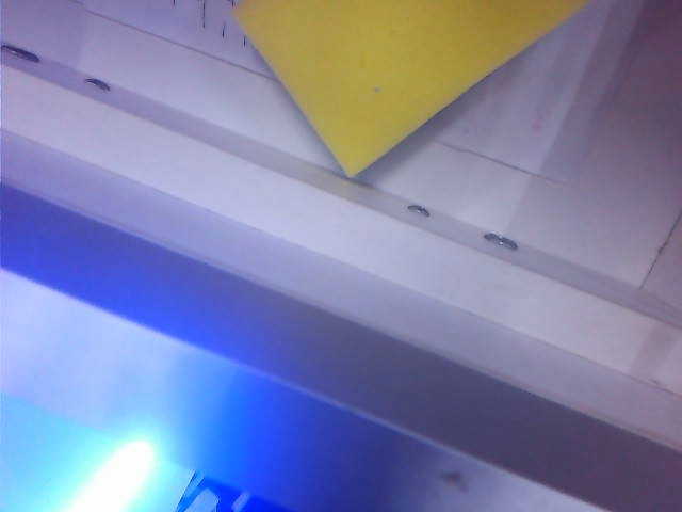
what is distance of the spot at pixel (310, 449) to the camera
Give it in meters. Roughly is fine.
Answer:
Approximately 0.08 meters.
